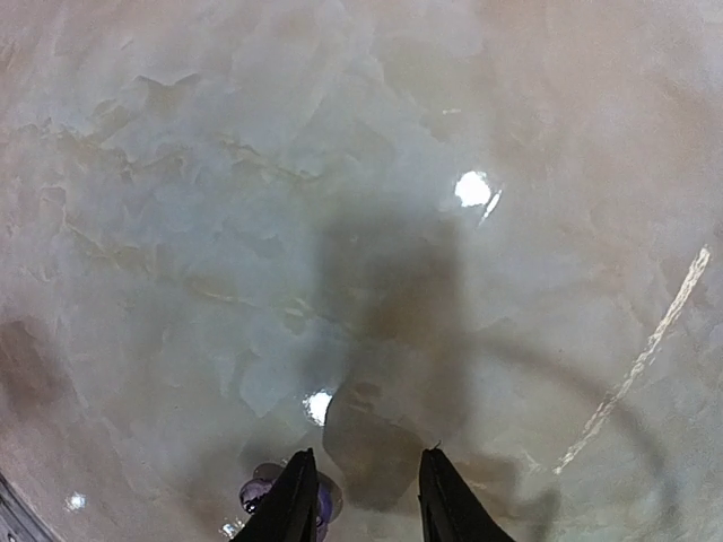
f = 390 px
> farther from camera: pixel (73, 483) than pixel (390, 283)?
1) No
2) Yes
2) Yes
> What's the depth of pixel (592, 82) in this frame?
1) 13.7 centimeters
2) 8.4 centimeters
2) 8.4 centimeters
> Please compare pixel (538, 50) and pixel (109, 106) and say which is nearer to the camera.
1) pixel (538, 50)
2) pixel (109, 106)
1) pixel (538, 50)
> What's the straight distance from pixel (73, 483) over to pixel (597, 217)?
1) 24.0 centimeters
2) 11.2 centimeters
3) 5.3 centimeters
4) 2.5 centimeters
1) 24.0 centimeters
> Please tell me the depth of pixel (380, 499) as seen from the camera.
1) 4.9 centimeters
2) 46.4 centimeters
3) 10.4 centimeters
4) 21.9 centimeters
3) 10.4 centimeters
